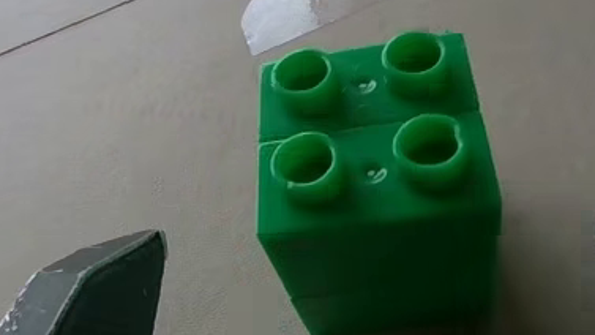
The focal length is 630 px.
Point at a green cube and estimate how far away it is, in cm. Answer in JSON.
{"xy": [379, 190], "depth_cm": 8.6}
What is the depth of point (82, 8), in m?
0.206
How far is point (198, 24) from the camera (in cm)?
18.7
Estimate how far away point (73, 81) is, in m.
0.184
